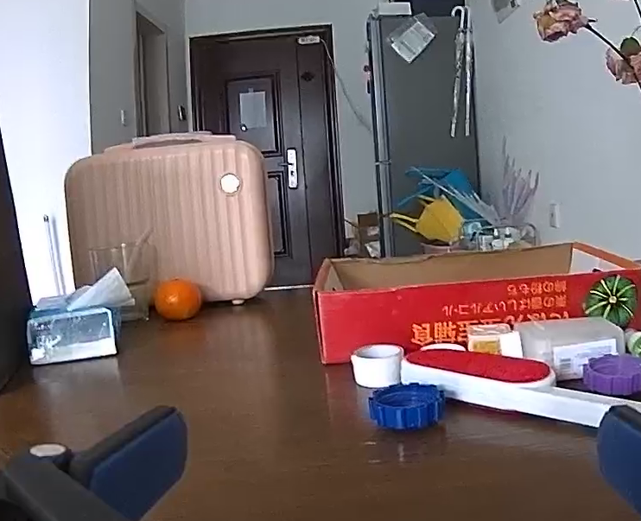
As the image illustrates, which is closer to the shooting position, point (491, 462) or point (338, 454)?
point (491, 462)

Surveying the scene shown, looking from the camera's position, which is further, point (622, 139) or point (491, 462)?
point (622, 139)

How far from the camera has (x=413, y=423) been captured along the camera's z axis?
0.429m

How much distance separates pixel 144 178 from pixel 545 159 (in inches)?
71.23

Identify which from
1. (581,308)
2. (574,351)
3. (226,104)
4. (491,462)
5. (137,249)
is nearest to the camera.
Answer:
(491,462)

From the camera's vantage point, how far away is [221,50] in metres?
5.112

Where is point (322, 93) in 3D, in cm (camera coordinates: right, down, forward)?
(0.3, -135.1, 514.1)

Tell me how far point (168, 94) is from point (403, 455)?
459.5cm

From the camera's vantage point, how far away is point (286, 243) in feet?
17.364

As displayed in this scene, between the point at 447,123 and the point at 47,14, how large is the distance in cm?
222.1

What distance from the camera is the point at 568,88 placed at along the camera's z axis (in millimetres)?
2002

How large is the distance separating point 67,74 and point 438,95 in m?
1.960

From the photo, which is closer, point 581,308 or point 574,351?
point 574,351

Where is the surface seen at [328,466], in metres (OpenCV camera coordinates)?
(0.003, 0.128, 0.391)

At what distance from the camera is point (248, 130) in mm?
5186

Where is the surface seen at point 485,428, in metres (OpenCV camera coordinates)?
(0.111, 0.115, 0.422)

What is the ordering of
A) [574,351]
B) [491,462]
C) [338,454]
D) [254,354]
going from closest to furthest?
[491,462], [338,454], [574,351], [254,354]

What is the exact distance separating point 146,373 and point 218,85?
15.827ft

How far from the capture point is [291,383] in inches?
22.09

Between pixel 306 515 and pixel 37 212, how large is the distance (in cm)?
306.4

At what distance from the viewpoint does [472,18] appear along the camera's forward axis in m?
3.273

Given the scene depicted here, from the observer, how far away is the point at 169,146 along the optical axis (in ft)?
2.971

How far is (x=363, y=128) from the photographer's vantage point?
5.073 m
